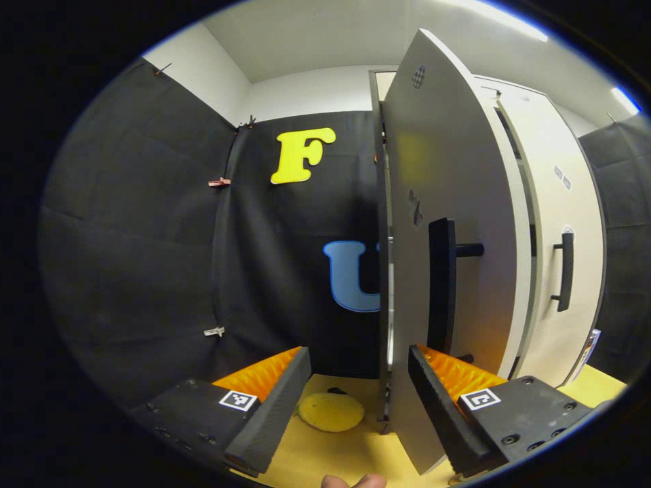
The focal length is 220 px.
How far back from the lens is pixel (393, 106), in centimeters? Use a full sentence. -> The distance between the lens and pixel (393, 106) is 32.7 centimeters.
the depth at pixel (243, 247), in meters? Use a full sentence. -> From the viewpoint of this photo, pixel (243, 247) is 0.903 meters away.
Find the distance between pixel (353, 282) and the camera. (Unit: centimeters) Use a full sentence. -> The range from the camera to pixel (353, 282) is 85.4 centimeters.
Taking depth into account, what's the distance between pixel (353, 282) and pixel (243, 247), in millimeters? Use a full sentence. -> Measured point to point, pixel (353, 282) and pixel (243, 247) are 503 millimeters apart.
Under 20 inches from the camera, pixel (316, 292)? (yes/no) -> no
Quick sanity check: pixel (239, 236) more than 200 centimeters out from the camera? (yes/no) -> no
